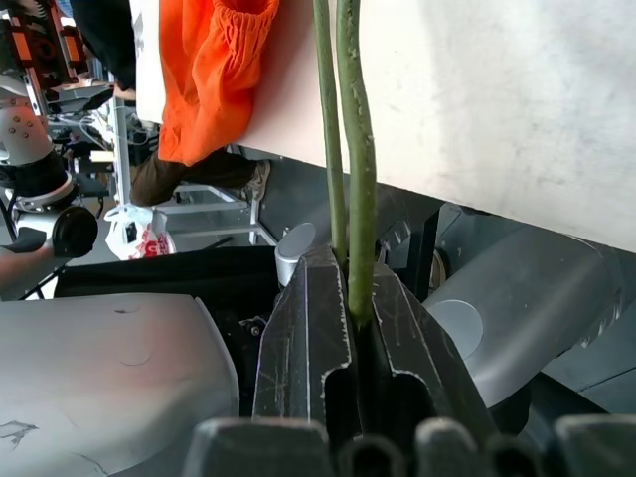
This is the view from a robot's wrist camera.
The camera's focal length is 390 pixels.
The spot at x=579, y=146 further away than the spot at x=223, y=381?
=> No.
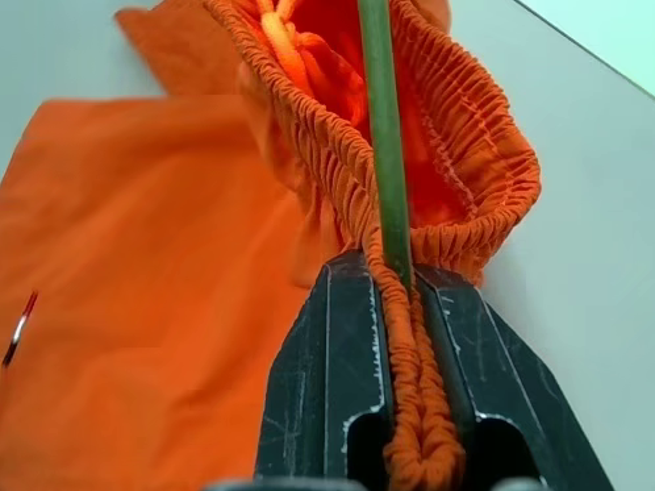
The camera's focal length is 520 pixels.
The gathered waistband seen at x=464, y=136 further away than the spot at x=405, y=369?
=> Yes.
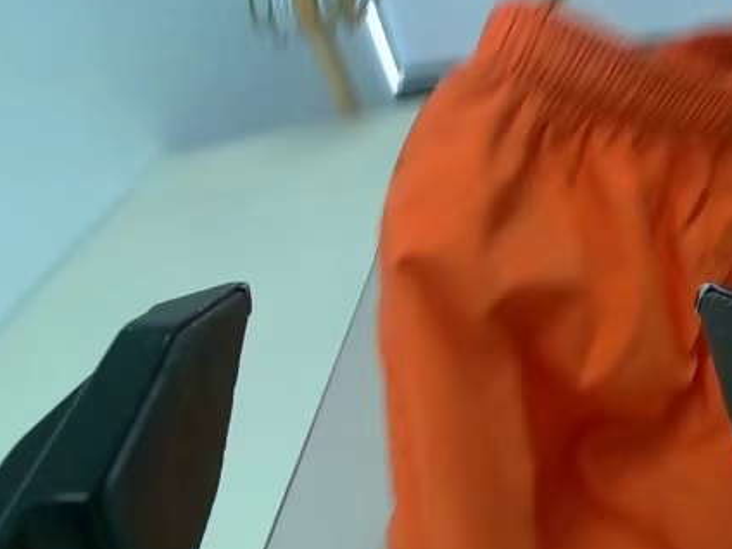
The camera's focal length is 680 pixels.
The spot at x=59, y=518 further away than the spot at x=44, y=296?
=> No.
